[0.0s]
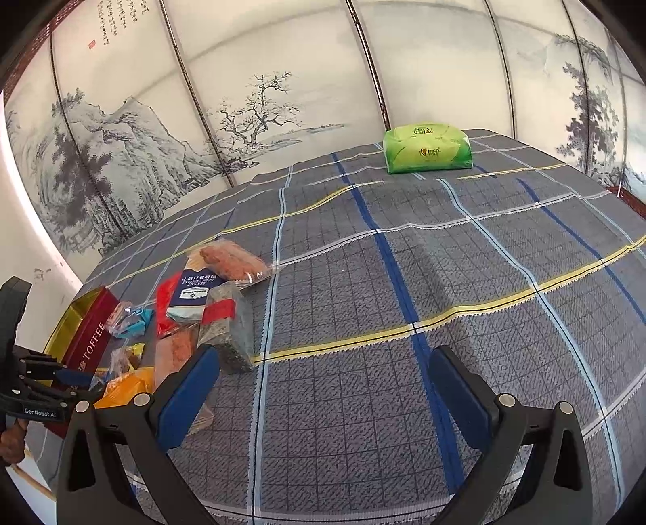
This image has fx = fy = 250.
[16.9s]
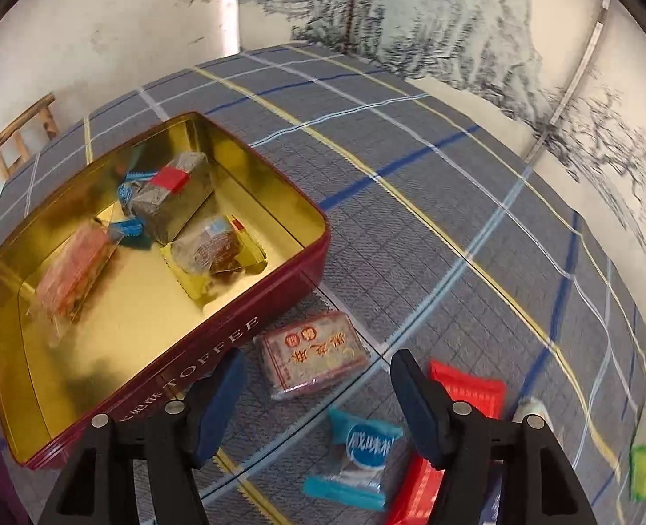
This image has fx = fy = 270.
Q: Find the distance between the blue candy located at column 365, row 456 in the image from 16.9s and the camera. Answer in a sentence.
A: The estimated depth of the blue candy located at column 365, row 456 in the image from 16.9s from the camera is 10.0 cm.
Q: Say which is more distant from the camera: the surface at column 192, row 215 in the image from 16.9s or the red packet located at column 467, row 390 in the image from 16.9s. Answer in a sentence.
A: Of the pair the surface at column 192, row 215 in the image from 16.9s and the red packet located at column 467, row 390 in the image from 16.9s, the one farther out is the surface at column 192, row 215 in the image from 16.9s.
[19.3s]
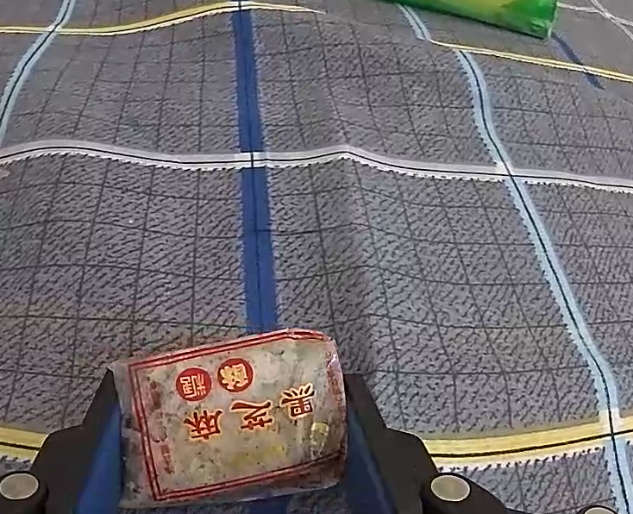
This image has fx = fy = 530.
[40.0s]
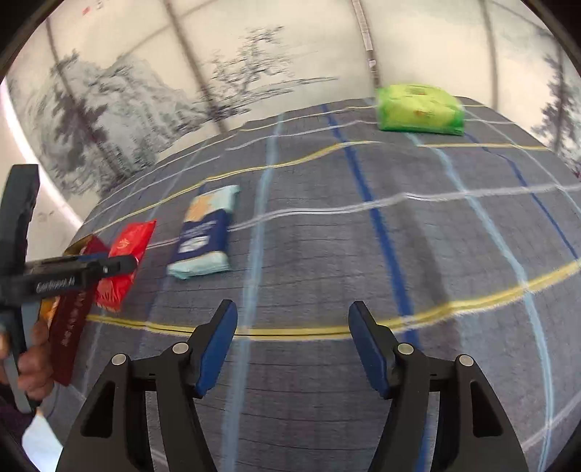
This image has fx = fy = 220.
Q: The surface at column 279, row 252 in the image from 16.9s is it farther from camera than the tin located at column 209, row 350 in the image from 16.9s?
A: yes
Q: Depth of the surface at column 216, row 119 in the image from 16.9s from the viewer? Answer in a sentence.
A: The depth at the surface at column 216, row 119 in the image from 16.9s is 27.0 cm.
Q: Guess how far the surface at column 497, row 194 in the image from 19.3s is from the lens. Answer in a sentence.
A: The z-distance from the camera to the surface at column 497, row 194 in the image from 19.3s is 19.4 cm.
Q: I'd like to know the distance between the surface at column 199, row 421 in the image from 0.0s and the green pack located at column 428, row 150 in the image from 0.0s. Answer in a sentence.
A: The surface at column 199, row 421 in the image from 0.0s and the green pack located at column 428, row 150 in the image from 0.0s are 40.5 cm apart.
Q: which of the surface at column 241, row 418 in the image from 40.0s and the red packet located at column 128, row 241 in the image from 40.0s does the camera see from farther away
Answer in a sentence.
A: Of the surface at column 241, row 418 in the image from 40.0s and the red packet located at column 128, row 241 in the image from 40.0s, the camera is farther from the red packet located at column 128, row 241 in the image from 40.0s.
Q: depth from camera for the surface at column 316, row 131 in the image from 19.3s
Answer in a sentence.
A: The range from the camera to the surface at column 316, row 131 in the image from 19.3s is 20.2 cm.
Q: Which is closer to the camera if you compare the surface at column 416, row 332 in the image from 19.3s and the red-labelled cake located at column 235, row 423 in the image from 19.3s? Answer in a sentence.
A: In the depth comparison of the surface at column 416, row 332 in the image from 19.3s and the red-labelled cake located at column 235, row 423 in the image from 19.3s, the closer one is the red-labelled cake located at column 235, row 423 in the image from 19.3s.
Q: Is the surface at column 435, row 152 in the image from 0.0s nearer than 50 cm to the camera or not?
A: yes
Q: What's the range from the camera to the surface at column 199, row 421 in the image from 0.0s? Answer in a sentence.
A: The picture puts the surface at column 199, row 421 in the image from 0.0s at a depth of 13.3 cm.
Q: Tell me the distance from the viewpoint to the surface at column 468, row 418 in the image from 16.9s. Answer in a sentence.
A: The camera sees the surface at column 468, row 418 in the image from 16.9s at a depth of 6.4 cm.
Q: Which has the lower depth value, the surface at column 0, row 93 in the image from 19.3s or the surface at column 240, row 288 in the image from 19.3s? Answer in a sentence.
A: Out of the surface at column 0, row 93 in the image from 19.3s and the surface at column 240, row 288 in the image from 19.3s, closest to the camera is the surface at column 240, row 288 in the image from 19.3s.
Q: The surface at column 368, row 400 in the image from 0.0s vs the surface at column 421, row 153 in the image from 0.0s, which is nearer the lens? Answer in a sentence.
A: Of the surface at column 421, row 153 in the image from 0.0s and the surface at column 368, row 400 in the image from 0.0s, the one nearer the lens is the surface at column 368, row 400 in the image from 0.0s.
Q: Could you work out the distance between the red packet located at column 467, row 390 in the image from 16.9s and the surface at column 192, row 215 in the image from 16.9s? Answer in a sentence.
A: The distance from the red packet located at column 467, row 390 in the image from 16.9s to the surface at column 192, row 215 in the image from 16.9s is 22.4 cm.
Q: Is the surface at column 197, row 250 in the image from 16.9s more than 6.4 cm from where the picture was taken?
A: yes
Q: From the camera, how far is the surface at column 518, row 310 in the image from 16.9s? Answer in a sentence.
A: The estimated depth of the surface at column 518, row 310 in the image from 16.9s from the camera is 17.9 cm.
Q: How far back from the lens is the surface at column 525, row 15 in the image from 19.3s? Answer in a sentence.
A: Seen from the camera, the surface at column 525, row 15 in the image from 19.3s lies at a depth of 28.5 cm.
